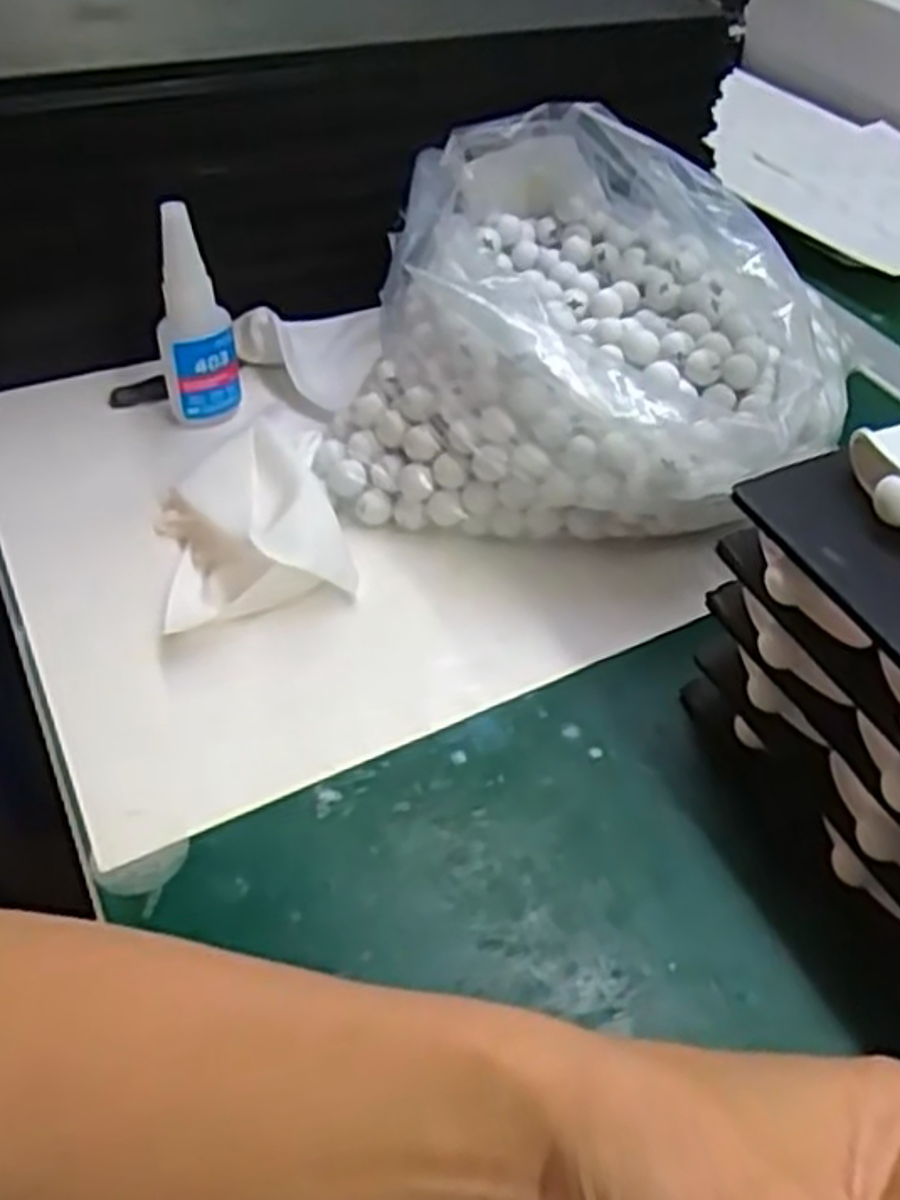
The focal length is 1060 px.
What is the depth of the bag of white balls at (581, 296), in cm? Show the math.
Edges: (326, 432), (842, 432)
Actual size ≈ 24.7 cm
Size in pixels = 842 - 326 = 516 px
Depth = focal length · actual size / size in pixels = 1060 · 24.7 / 516 = 50.7 cm
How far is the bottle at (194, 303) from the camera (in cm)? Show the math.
Edges: (171, 199), (212, 425)
Actual size ≈ 10.5 cm
Size in pixels = √((212 - 171)² + (425 - 199)²) = 230 px
Depth = focal length · actual size / size in pixels = 1060 · 10.5 / 230 = 48.4 cm
